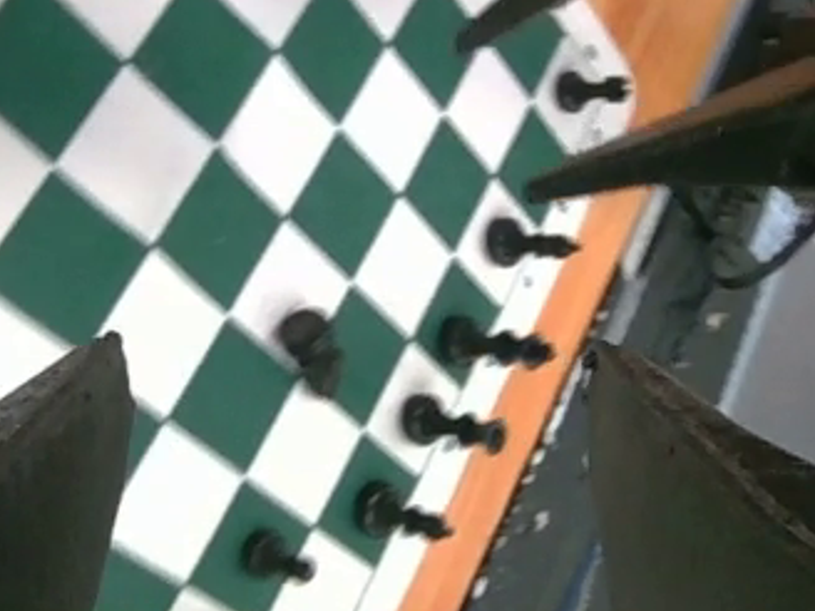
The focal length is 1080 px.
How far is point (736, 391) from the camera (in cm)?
56.4
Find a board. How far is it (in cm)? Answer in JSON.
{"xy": [190, 145], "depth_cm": 31.7}
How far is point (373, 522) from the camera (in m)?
0.375
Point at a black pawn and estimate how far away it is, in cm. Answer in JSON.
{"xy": [423, 423], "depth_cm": 38.6}
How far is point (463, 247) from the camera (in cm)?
40.6
